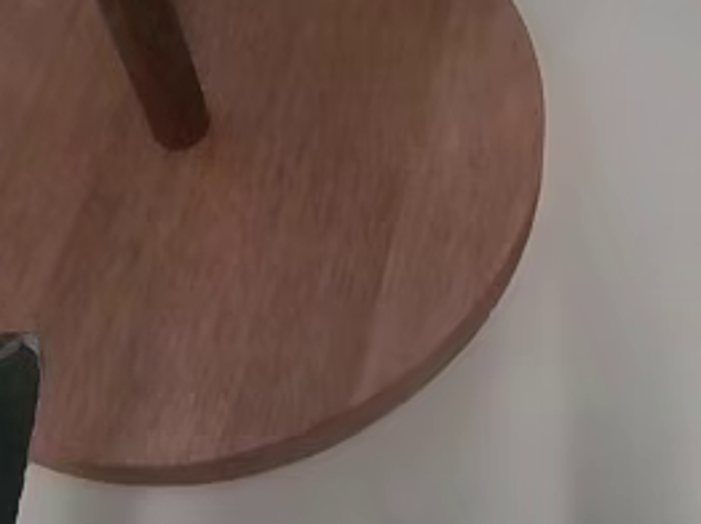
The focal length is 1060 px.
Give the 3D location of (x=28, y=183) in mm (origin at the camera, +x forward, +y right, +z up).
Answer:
(209, -64, 16)

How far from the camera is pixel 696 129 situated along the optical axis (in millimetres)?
207

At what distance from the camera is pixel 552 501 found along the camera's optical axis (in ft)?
0.583

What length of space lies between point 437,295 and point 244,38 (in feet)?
0.235

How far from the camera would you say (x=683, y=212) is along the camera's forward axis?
200mm

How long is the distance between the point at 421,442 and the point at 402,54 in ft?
0.257

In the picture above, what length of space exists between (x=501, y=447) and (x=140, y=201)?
8.2 cm

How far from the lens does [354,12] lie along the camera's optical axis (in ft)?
0.720

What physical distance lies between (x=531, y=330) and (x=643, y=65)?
0.063 metres

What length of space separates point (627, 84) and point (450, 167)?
0.044 m

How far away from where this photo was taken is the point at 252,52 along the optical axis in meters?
0.217

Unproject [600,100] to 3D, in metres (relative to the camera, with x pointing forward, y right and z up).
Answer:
(0.214, 0.050, 0.032)

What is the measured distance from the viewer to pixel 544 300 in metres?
0.195

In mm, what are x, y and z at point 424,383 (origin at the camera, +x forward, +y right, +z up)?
(190, 13, -22)

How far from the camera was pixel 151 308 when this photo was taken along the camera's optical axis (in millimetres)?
193

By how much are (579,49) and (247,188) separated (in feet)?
0.247

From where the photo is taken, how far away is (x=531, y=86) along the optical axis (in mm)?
207

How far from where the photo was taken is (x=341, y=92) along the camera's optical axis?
0.210m
